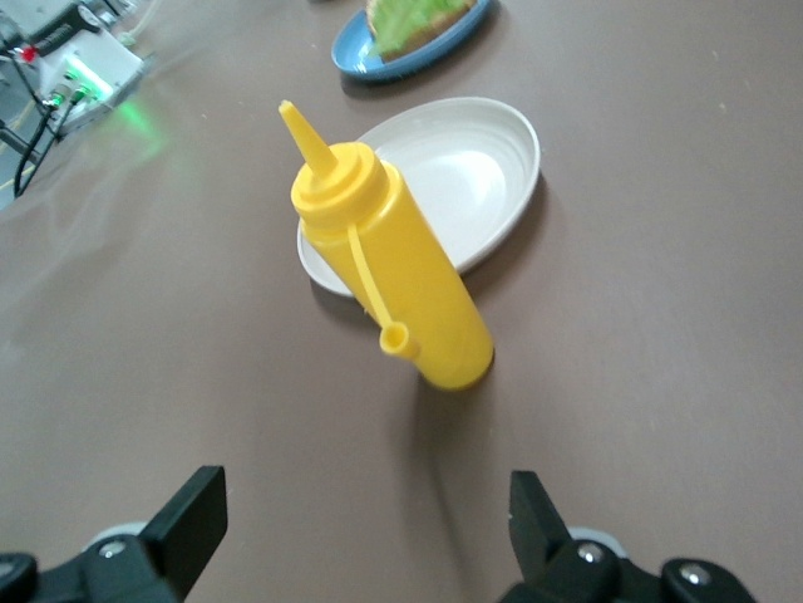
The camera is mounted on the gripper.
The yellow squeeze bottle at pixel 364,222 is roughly 4.4 centimetres across.
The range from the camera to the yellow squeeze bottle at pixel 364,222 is 18.1 centimetres.
